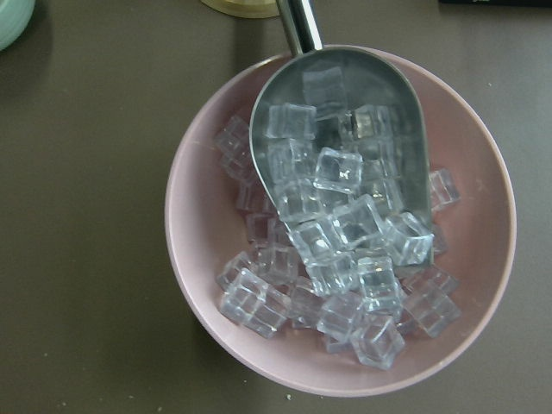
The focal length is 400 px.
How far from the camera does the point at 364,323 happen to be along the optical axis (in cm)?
23.7

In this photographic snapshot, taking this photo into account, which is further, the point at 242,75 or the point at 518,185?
the point at 518,185

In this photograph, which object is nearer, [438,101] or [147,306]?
[438,101]

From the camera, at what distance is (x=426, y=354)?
8.97 inches

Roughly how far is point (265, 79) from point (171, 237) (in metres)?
0.112

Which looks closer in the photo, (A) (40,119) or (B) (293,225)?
(B) (293,225)

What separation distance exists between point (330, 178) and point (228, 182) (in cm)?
9.1

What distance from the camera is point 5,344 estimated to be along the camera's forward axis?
0.310m

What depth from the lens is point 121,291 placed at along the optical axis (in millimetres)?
316

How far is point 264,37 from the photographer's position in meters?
0.345

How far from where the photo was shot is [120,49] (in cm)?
34.3

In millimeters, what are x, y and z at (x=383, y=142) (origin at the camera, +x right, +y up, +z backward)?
(64, 38, -239)

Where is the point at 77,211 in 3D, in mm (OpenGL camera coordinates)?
(-162, -5, -324)

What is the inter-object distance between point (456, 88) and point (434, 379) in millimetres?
239

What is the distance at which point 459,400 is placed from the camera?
12.01 inches

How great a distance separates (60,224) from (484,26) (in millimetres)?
397

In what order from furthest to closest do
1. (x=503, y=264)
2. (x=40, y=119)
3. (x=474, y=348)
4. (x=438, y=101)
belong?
(x=40, y=119)
(x=474, y=348)
(x=438, y=101)
(x=503, y=264)

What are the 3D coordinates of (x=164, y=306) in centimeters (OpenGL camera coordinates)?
(-8.9, -7.9, -31.4)

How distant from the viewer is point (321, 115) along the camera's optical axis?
24.3 centimetres

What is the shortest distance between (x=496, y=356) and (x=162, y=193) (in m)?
0.294

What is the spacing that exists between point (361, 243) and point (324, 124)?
0.247 feet

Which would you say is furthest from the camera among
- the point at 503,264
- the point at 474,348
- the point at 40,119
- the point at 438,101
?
the point at 40,119

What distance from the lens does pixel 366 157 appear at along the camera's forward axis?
238 millimetres
